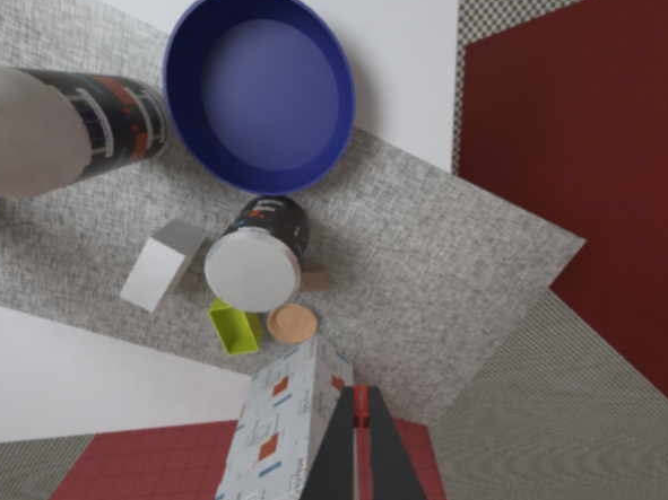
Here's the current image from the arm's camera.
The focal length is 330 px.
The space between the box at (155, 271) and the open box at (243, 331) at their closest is 0.044 meters.
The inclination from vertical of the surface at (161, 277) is 90°.
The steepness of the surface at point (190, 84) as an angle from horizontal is 65°.
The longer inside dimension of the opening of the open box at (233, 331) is 0.064 meters.
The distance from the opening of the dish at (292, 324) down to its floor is 0.009 meters.
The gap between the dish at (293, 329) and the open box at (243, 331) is 0.012 meters.
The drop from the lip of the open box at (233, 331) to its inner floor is 0.029 meters.
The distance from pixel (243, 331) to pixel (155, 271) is 0.138 meters.
